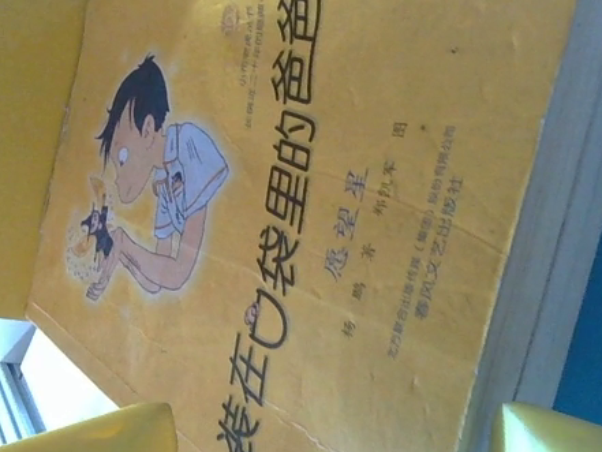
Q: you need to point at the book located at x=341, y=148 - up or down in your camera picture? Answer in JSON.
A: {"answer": "up"}
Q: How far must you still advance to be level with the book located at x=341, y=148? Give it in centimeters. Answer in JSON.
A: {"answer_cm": 4.8}
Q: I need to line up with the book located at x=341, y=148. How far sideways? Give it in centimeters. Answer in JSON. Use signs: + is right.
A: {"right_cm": 0.2}
